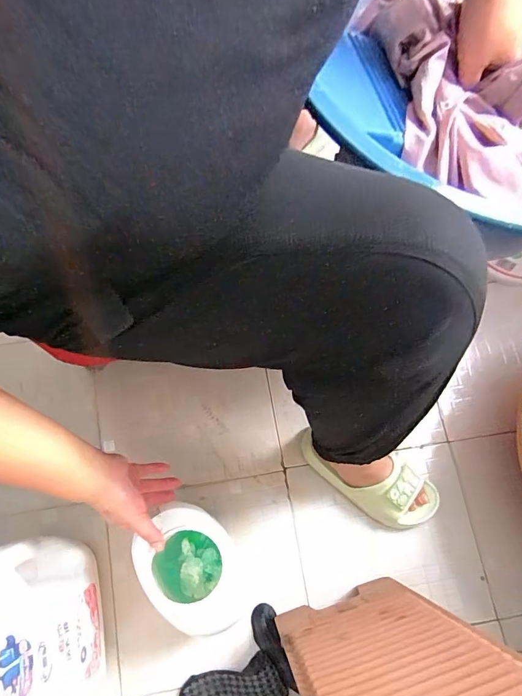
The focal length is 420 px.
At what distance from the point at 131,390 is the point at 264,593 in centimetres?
41.6

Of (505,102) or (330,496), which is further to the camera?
(330,496)

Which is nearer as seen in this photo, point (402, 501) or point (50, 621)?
point (50, 621)

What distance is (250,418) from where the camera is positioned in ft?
2.409

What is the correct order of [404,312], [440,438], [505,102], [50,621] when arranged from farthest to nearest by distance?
1. [440,438]
2. [505,102]
3. [50,621]
4. [404,312]

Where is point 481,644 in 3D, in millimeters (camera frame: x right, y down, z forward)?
(213, 285, 348)

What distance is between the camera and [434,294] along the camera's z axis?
0.920 feet

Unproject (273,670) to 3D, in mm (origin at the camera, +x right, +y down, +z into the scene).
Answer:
(19, 479, 533)

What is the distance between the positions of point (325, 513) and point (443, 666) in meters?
0.324

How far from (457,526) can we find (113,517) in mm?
570

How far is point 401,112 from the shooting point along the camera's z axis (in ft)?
1.635

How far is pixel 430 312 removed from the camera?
0.947ft

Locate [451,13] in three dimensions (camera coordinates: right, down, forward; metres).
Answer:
(0.197, -0.329, 0.514)

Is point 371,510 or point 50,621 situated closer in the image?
point 50,621

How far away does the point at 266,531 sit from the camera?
2.136ft

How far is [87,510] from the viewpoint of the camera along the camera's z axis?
0.655 m

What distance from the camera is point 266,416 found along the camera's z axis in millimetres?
736

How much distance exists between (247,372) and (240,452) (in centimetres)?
14.8

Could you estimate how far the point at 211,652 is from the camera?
561mm

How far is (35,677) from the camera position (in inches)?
14.43

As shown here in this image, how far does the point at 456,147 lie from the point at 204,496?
581 millimetres

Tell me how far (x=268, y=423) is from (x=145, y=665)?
16.96 inches

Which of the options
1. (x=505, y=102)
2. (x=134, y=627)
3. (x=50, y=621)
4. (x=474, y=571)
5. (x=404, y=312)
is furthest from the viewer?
(x=474, y=571)
